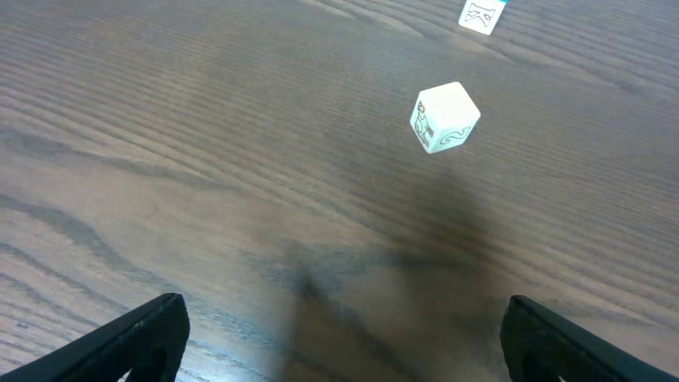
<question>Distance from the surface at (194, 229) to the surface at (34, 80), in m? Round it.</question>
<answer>0.17</answer>
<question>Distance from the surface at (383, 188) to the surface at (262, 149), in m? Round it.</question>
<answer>0.08</answer>
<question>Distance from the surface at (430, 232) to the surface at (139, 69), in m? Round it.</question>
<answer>0.23</answer>
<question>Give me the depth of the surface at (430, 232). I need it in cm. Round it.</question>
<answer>21</answer>
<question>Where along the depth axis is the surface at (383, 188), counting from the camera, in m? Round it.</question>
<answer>0.22</answer>
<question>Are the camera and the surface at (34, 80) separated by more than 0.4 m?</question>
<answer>nope</answer>
